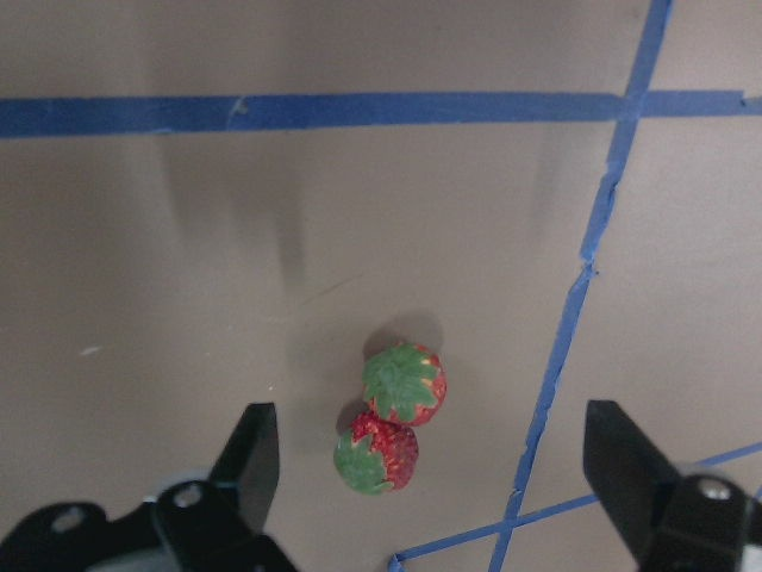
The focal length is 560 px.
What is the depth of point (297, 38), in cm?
15.0
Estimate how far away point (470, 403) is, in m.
0.252
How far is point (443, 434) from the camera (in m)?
0.257
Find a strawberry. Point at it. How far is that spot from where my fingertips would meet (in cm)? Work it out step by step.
Where the fingertips would meet: at (430, 419), depth ~ 15.9 cm
Strawberry: at (376, 452), depth ~ 21.0 cm
Ahead = object depth - fingertip depth = 21.0 - 15.9 = 5.1 cm
Right of the fingertips ~ -1.7 cm
Down from the fingertips ~ 2.5 cm
Distance = sqrt(ahead**2 + right**2 + down**2) = sqrt(5.1**2 + (-1.7)**2 + 2.5**2) = 5.9 cm
